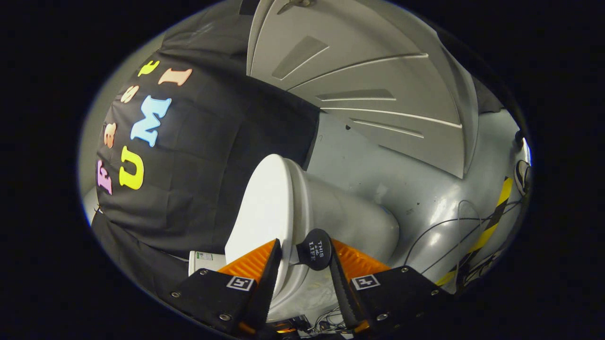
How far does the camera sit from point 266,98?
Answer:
approx. 90.4 cm
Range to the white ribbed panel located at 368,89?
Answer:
approx. 15.9 cm
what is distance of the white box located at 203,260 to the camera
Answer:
approx. 34.4 cm
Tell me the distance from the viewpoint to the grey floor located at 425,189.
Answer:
approx. 35.7 cm
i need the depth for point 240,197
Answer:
approx. 97.2 cm
